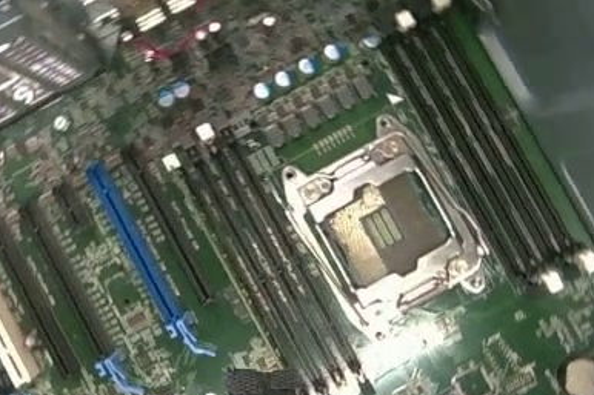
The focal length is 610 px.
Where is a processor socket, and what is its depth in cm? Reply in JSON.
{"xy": [379, 214], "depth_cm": 31.3}
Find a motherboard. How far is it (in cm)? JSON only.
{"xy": [297, 179], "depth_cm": 31.4}
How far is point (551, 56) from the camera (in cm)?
26.5
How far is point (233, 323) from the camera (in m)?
0.314
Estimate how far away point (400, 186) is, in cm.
31.1
